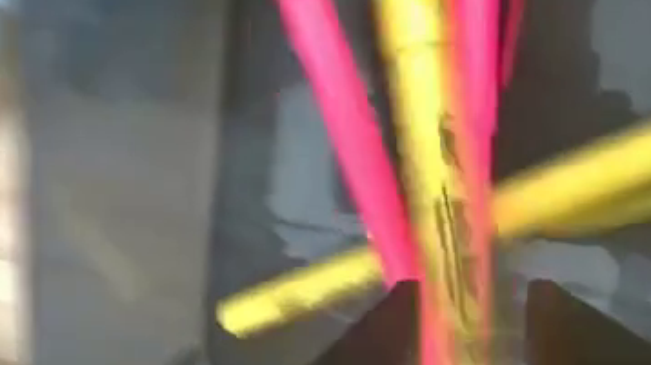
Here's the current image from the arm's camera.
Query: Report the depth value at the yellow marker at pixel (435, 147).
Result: 0.121 meters.
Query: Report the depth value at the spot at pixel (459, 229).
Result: 0.121 meters.
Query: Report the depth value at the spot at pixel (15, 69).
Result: 0.159 meters.
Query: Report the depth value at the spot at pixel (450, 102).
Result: 0.119 meters.
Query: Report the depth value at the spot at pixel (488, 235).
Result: 0.121 meters.
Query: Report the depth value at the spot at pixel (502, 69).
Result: 0.124 meters.
